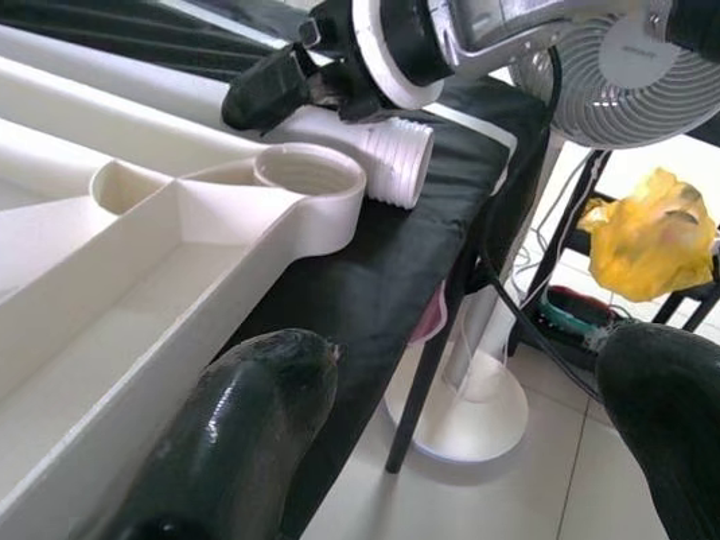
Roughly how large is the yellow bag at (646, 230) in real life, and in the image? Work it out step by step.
Physical size ~ 21.1 cm
Edge pixels: (634, 188), (666, 292)
Size in the image = sqrt((666 - 634)**2 + (292 - 188)**2) = 109 px
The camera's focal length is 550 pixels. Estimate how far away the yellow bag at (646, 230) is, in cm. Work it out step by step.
Distance = focal length * physical size / size in the image = 550 * 21.1 / 109 = 106.5 cm
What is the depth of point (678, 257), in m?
1.014
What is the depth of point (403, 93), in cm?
24.4
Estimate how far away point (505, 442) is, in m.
1.102
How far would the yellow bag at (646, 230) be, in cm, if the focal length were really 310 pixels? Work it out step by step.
Distance = focal length * physical size / size in the image = 310 * 21.1 / 109 = 60.0 cm
